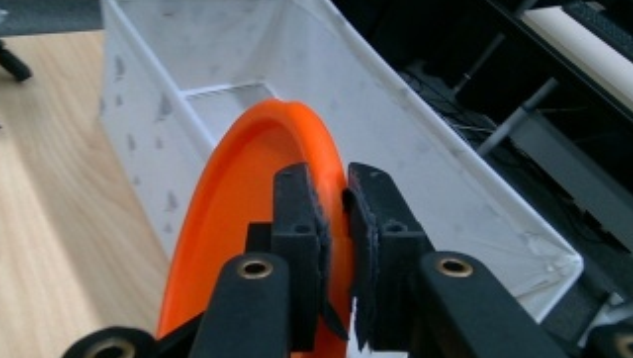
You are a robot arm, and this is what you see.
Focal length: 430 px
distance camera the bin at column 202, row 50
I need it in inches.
22.1
